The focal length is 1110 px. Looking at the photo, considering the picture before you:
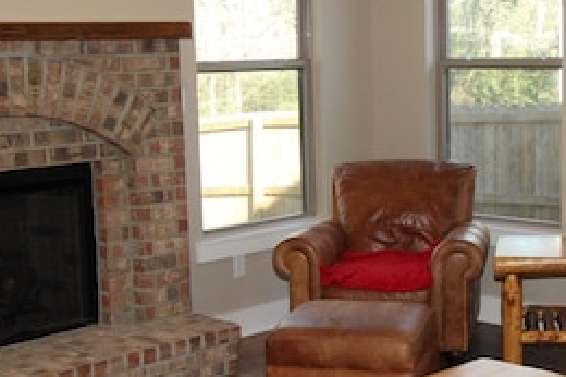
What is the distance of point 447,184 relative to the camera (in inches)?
211

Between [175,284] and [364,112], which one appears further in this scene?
[364,112]

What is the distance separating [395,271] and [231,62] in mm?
1466

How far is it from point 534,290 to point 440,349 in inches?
40.5

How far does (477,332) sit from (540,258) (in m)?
0.98

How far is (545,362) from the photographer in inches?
196

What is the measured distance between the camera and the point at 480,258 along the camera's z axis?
4733mm

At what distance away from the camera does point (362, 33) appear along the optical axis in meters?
6.20

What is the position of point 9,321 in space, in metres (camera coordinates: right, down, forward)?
(-1.20, 0.59, 4.96)

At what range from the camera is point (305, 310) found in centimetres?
426

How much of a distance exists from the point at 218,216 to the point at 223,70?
2.43 feet

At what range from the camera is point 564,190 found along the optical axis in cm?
541

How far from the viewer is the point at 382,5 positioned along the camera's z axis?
615 cm

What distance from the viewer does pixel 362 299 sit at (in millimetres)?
4874

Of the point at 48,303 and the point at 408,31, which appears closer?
the point at 48,303

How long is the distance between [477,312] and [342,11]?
180 cm

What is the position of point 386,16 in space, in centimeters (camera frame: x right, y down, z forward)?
(58, -95, 614)

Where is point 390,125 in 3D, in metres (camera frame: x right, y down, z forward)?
(0.61, -0.35, 6.20)

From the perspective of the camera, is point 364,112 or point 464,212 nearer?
point 464,212

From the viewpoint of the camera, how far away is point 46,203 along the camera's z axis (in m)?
5.09

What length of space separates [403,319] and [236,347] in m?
1.19
